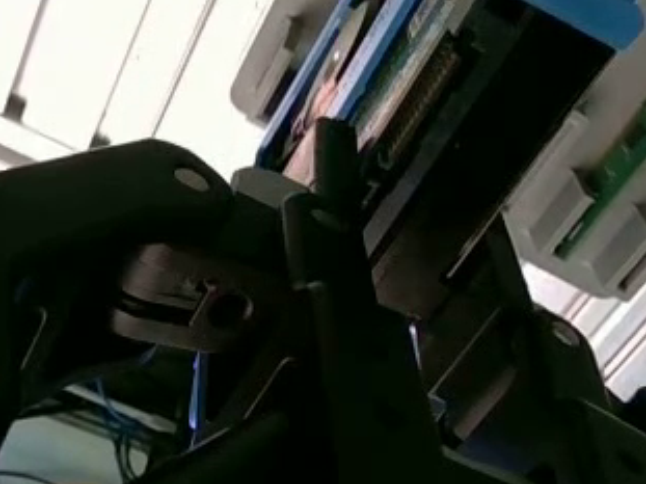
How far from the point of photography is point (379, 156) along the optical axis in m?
0.136

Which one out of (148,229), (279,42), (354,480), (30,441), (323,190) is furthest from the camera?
(30,441)

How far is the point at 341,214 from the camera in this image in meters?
0.119

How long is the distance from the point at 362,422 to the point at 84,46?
31.0 centimetres

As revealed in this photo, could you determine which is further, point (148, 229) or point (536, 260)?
point (536, 260)

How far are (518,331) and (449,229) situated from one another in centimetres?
2.0

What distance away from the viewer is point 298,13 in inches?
13.17

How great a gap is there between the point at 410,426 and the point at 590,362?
48 mm

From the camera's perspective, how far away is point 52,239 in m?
0.091

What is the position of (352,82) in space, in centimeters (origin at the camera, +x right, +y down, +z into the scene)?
(0.6, -3.4, 17.4)

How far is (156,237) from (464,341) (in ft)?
0.180

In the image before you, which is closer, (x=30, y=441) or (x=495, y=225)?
(x=495, y=225)

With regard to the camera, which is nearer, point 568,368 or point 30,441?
point 568,368

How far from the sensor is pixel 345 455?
0.076 metres

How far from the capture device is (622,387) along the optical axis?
429mm

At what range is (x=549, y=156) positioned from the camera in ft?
1.149

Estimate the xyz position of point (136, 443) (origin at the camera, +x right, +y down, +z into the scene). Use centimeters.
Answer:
(-30.7, 33.2, 134.5)

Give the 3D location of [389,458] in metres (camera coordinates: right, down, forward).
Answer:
(0.006, 0.021, 0.079)

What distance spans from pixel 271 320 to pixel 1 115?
11.79 inches

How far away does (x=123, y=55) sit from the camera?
1.167ft

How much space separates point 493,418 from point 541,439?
1.5 cm

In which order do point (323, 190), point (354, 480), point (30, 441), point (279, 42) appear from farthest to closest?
point (30, 441) → point (279, 42) → point (323, 190) → point (354, 480)

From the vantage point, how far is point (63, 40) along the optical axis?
354 millimetres
